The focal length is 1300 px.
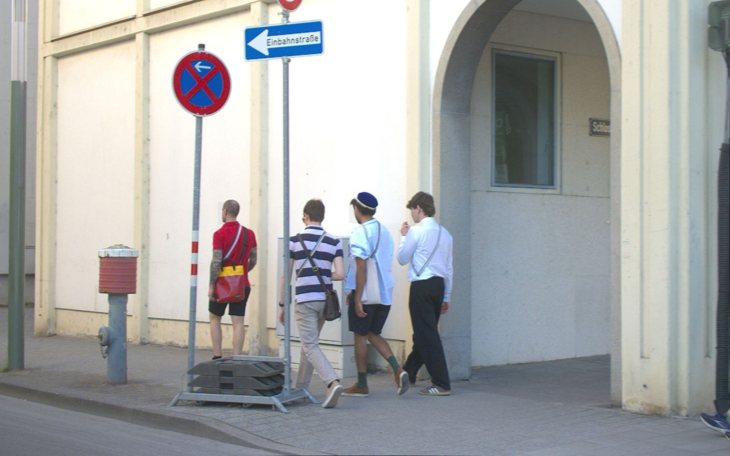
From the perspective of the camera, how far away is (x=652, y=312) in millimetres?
10436

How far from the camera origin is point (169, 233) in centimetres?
1690

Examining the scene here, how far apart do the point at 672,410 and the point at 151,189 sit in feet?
28.8

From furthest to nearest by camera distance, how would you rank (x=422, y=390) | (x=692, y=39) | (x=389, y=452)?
(x=422, y=390) > (x=692, y=39) > (x=389, y=452)

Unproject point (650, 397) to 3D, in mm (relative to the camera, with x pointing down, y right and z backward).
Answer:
(1390, 2308, -10449)

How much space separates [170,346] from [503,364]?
16.2 ft

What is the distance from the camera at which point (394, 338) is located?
11638 millimetres

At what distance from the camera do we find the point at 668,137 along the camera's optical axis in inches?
407

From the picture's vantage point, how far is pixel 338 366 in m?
11.1

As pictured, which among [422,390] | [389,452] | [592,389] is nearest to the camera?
[389,452]

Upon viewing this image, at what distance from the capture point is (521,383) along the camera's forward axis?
12.6 metres

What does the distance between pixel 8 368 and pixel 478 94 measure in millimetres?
6388

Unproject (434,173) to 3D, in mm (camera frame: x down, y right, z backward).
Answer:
(-478, 700, -12664)

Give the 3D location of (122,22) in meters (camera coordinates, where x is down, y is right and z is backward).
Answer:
(-2.76, -3.31, -17.98)

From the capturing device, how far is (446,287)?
1176 cm

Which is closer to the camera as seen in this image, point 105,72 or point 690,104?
point 690,104

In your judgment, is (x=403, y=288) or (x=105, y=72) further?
(x=105, y=72)

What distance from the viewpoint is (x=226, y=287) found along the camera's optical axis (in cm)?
1358

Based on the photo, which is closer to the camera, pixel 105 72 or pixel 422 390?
pixel 422 390

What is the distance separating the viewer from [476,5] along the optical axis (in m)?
12.3

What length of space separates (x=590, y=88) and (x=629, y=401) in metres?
4.78

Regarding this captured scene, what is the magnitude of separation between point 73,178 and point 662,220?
36.3ft

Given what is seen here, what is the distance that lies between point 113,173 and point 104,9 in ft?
7.71
